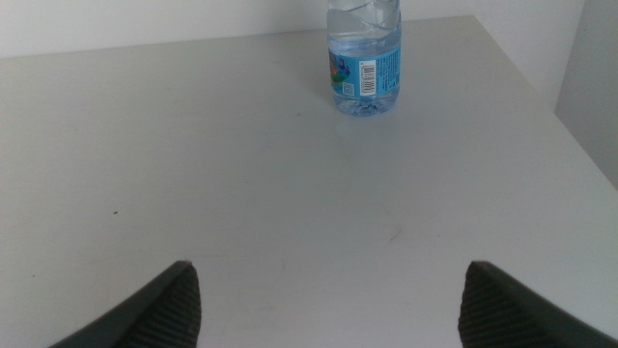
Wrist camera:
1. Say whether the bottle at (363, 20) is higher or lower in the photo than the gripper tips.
The bottle at (363, 20) is higher in the photo.
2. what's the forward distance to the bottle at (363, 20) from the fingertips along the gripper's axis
Looks like 28.2 centimetres.
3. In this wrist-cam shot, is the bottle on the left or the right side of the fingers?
My answer: right.
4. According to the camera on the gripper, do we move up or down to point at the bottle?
It's up.
